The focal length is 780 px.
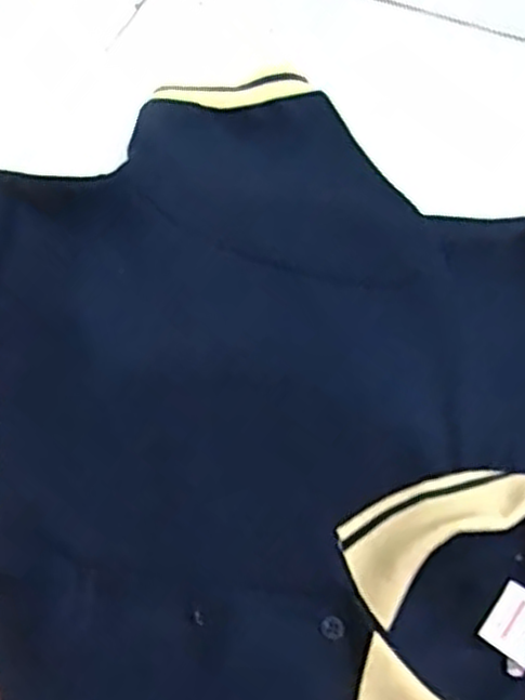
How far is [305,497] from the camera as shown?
42.5 centimetres

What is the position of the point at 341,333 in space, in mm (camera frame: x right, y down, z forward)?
(46, -9, 478)

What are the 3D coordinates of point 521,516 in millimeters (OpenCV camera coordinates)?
(129, 85, 411)

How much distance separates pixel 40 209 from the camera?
1.605 feet

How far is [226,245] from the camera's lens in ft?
1.64

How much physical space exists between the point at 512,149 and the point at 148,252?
0.31 m

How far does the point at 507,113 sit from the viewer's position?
25.18 inches

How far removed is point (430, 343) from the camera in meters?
0.47

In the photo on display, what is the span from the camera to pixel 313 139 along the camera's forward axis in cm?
57.2

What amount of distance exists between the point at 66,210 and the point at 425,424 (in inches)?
10.16

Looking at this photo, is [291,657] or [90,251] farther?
[90,251]

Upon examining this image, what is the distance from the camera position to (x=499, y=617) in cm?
38.2

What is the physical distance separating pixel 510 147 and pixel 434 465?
0.31 metres

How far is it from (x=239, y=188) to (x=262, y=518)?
0.761ft

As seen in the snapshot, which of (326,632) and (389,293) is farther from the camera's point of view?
(389,293)

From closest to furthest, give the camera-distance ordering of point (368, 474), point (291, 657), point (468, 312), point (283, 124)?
1. point (291, 657)
2. point (368, 474)
3. point (468, 312)
4. point (283, 124)

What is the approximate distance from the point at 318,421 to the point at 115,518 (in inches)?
5.09

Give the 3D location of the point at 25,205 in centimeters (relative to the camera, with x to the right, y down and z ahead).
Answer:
(-15.4, -9.3, 48.7)

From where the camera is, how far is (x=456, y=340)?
0.47 metres

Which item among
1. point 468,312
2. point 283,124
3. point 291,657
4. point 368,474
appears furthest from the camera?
point 283,124

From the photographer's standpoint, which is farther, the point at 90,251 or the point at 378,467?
the point at 90,251

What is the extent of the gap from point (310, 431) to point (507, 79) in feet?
1.22

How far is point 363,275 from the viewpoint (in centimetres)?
49.9
